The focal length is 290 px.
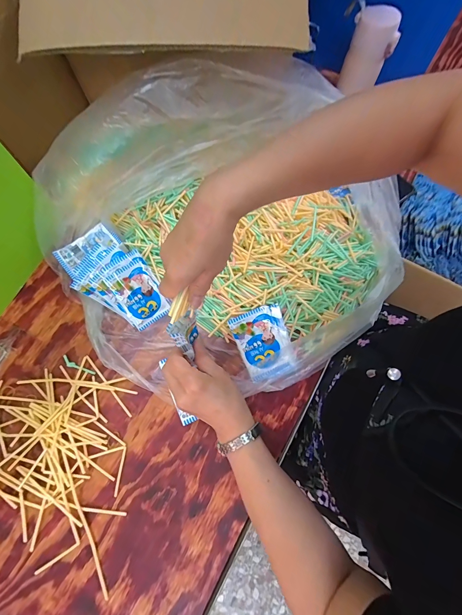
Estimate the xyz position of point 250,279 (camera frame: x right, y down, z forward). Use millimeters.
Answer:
(34, -47, 493)

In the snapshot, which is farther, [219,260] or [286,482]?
[286,482]

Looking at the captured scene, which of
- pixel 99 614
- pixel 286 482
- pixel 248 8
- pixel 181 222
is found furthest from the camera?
pixel 248 8

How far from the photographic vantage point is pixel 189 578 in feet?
1.291

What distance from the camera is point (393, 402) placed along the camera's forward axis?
0.252 metres

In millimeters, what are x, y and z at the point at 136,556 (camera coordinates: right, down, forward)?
(-130, 342, 402)

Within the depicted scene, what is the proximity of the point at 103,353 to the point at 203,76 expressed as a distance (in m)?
0.424

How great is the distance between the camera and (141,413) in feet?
1.502

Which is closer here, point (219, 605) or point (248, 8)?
point (248, 8)

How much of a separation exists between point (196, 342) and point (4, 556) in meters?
0.396

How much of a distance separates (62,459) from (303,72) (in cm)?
67.4

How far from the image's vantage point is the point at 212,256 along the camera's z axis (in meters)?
0.271

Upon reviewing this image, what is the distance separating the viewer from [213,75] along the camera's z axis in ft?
1.373

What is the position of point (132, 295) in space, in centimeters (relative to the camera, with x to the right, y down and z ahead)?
(-16.3, -2.0, 48.4)

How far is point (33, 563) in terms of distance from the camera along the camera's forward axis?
1.295ft

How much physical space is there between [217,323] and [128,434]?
0.218 meters

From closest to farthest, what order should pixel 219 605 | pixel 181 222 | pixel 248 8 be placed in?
pixel 181 222 < pixel 248 8 < pixel 219 605

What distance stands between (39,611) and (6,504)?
14.0cm

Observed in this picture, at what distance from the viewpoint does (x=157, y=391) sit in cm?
44.3

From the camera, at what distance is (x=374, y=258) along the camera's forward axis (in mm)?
508

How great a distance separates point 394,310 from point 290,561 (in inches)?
16.77

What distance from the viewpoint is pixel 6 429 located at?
446 mm

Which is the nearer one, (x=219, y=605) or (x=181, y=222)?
(x=181, y=222)
